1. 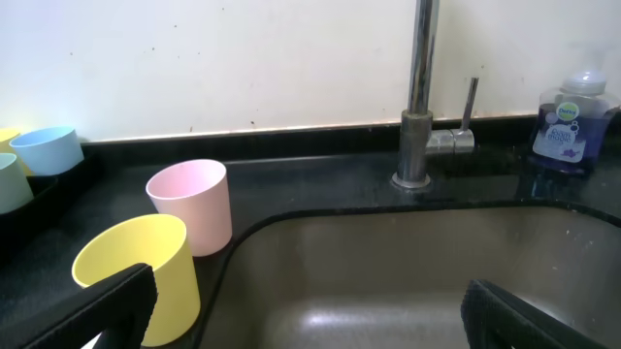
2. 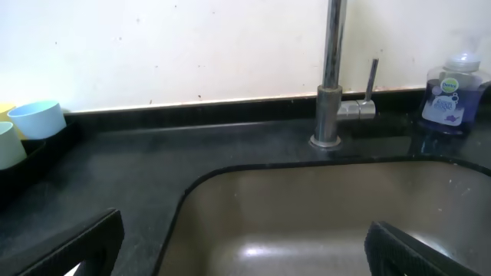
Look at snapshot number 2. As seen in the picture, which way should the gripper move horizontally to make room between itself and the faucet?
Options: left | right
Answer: left
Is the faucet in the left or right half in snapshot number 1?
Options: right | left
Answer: right
